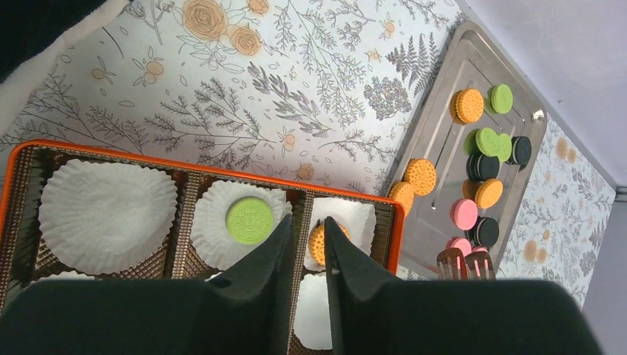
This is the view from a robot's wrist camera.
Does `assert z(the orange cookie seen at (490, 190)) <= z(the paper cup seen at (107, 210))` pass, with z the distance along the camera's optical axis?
No.
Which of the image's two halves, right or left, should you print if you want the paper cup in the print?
Left.
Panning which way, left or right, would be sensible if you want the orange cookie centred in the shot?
Right.
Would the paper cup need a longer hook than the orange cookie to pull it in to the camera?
No.
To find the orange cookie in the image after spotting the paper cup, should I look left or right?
Right.
